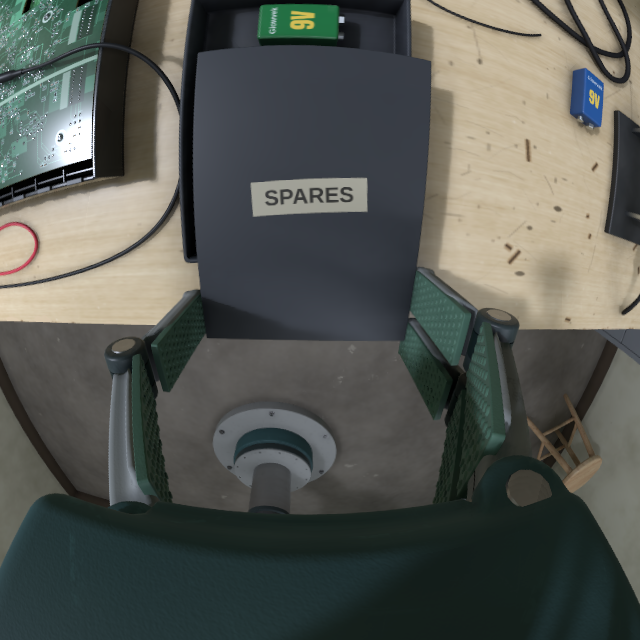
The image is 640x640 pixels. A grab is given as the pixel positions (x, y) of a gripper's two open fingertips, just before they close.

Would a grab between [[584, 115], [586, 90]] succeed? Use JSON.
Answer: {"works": false, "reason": "too_narrow"}

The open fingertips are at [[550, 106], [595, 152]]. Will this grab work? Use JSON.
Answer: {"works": false, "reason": "slips"}

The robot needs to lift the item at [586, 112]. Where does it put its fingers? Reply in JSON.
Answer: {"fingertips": [[568, 57], [588, 143]]}

